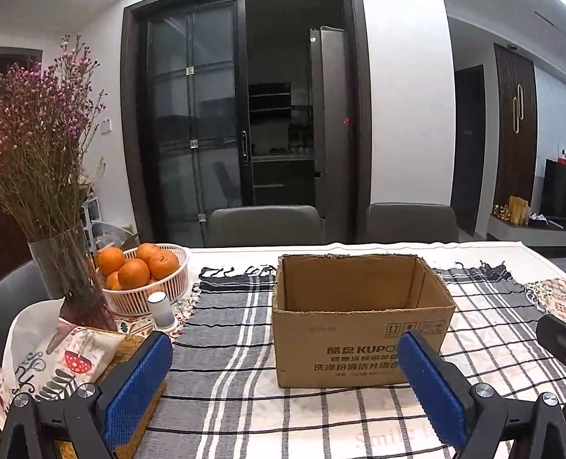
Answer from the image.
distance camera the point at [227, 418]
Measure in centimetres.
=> 30.1 centimetres
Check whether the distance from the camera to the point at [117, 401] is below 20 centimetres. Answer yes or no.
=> yes
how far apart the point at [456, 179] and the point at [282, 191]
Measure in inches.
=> 93.5 inches
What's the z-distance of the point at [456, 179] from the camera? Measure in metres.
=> 3.114 metres
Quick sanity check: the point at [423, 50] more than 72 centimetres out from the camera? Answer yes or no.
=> yes
